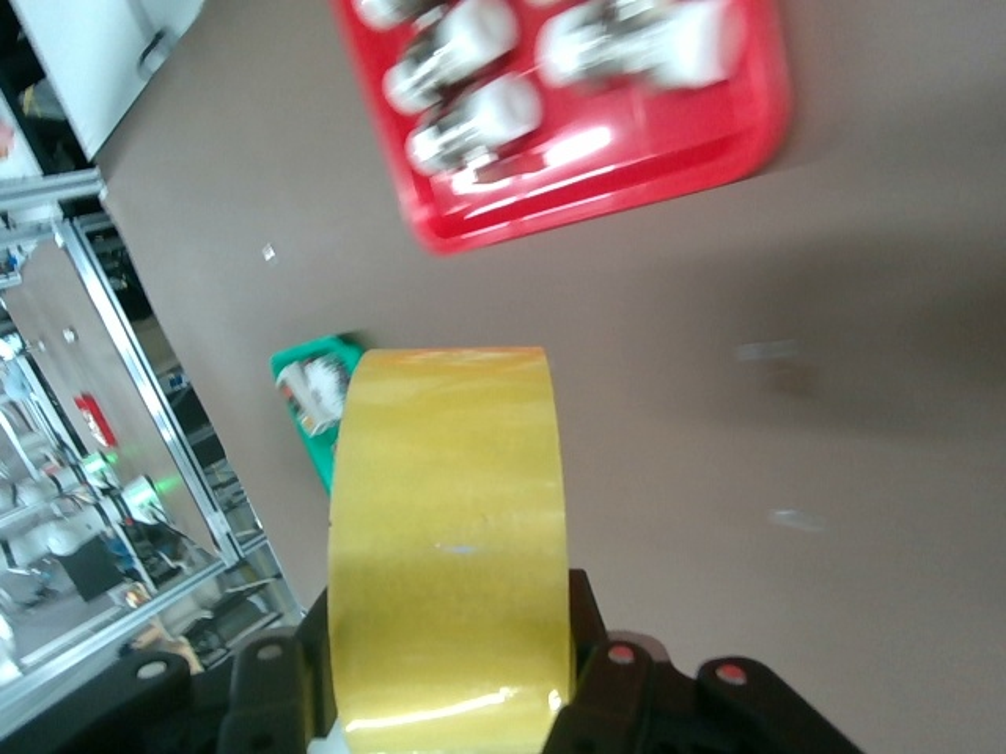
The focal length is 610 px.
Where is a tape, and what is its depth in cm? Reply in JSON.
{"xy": [448, 577], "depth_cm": 11.4}
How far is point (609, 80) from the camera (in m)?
0.386
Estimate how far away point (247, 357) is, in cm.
108.0
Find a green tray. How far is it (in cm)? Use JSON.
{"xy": [319, 446], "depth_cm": 93.1}
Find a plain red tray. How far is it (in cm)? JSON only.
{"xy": [620, 148], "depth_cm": 40.2}
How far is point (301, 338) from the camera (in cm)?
88.8
